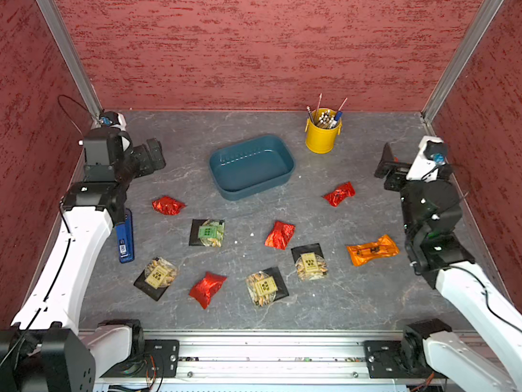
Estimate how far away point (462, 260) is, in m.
0.569
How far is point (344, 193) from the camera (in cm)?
99.2
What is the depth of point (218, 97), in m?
1.227
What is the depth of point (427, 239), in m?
0.606
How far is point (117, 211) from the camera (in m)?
0.590
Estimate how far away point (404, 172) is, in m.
0.692
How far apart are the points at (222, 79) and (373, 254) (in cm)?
70.2
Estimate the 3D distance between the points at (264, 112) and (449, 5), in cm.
63.5
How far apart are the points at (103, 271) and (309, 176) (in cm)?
62.6
